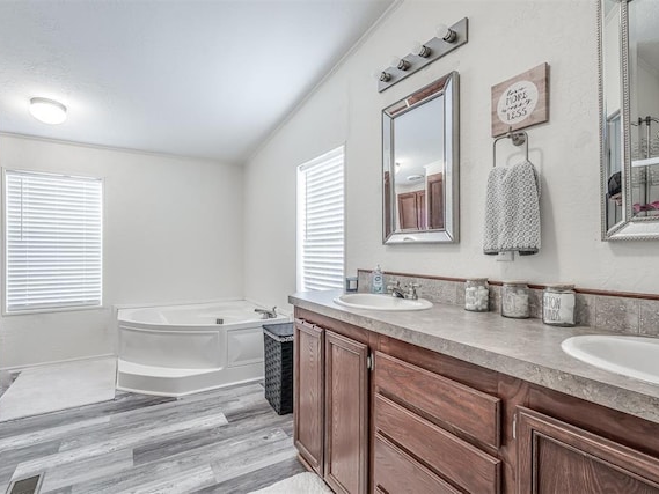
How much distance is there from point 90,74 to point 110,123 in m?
0.88

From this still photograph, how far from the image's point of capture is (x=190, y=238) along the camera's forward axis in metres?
4.42

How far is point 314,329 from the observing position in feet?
5.88

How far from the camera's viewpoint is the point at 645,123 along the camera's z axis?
1.09 metres

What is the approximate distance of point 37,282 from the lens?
3.68 metres

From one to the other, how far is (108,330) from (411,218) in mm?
3760

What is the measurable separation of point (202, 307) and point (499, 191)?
3.81 m

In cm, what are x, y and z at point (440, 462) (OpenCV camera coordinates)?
(34, 66, 106)

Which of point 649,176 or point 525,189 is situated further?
point 525,189

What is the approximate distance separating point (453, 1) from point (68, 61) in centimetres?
251

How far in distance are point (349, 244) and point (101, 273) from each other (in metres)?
3.09

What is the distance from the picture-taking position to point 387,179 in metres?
2.14

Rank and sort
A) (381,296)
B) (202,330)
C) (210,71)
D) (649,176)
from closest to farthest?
(649,176), (381,296), (210,71), (202,330)

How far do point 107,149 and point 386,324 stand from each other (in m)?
4.08

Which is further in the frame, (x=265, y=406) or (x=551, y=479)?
(x=265, y=406)

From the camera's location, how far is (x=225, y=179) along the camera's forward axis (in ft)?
15.2

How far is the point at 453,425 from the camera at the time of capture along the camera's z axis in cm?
102

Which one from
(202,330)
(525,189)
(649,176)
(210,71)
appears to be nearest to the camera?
(649,176)

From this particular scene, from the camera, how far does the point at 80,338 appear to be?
3.83m

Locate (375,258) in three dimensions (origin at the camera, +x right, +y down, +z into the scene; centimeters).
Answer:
(30, 8, 227)

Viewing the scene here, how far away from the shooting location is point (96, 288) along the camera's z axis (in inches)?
155

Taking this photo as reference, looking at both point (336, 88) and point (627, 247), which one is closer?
point (627, 247)

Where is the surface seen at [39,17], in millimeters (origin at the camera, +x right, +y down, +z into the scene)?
(-1662, -1316, 1992)
